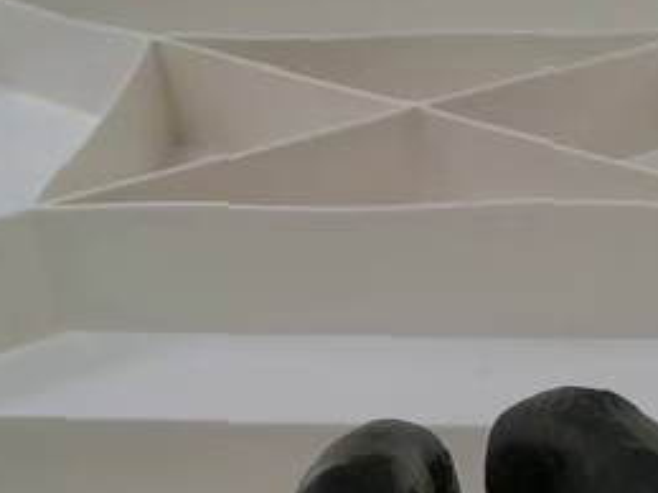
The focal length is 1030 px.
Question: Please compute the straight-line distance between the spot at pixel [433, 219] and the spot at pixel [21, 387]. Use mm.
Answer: From the spot at pixel [433, 219] to the spot at pixel [21, 387] it is 76 mm.

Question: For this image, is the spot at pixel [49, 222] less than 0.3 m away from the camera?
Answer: Yep.

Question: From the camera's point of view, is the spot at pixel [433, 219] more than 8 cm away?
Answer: Yep.

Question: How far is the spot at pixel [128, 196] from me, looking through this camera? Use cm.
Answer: From the viewpoint of this photo, the spot at pixel [128, 196] is 19.9 cm away.

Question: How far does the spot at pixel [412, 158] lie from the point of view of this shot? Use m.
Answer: The z-distance from the camera to the spot at pixel [412, 158] is 0.213 m.

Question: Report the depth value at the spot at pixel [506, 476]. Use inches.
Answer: The spot at pixel [506, 476] lies at roughly 3.7 in from the camera.

